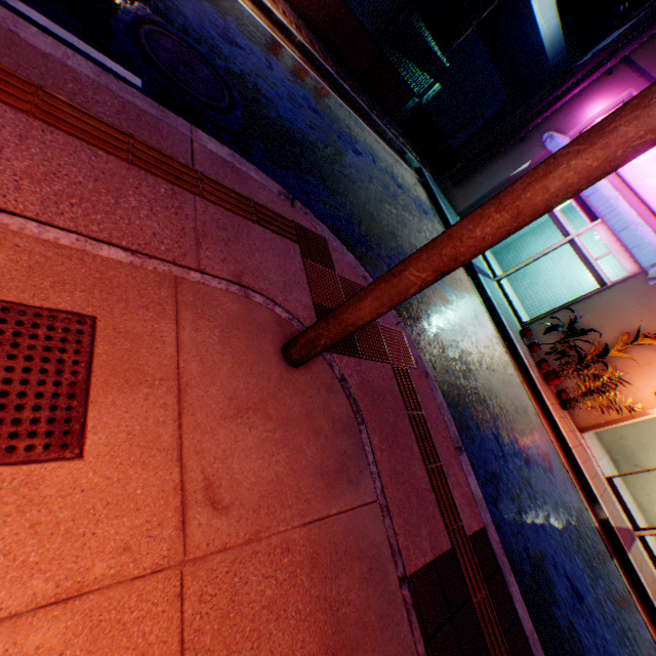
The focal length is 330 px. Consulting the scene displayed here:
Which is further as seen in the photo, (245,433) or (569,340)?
(569,340)

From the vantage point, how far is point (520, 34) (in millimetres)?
30188

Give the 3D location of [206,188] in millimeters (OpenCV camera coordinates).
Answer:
(-978, -1126, 2641)

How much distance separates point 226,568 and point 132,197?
215 centimetres

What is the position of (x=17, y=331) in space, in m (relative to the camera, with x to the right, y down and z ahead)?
(-1.27, 0.01, 1.35)

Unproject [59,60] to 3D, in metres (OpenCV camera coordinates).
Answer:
(-1.79, -1.78, 2.19)

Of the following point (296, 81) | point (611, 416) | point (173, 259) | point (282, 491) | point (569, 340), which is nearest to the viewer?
point (282, 491)

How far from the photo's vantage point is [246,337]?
220 centimetres

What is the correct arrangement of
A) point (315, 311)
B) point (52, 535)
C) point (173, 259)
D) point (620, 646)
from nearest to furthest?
point (52, 535), point (173, 259), point (315, 311), point (620, 646)

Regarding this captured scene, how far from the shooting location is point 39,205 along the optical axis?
5.40 feet

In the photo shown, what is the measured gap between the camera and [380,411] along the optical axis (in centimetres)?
288

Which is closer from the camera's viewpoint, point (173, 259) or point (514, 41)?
point (173, 259)

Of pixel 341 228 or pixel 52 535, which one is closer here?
pixel 52 535

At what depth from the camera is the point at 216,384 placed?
1873 millimetres

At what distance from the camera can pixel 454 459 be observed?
339cm

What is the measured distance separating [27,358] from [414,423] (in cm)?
288

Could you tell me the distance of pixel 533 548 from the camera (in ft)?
13.7

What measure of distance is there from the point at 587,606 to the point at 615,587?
1946 mm

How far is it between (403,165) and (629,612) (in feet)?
38.1

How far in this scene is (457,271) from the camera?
8.83m

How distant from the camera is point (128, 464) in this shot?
4.58 ft

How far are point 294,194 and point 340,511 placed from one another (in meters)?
3.59

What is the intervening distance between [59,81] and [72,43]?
3.17ft
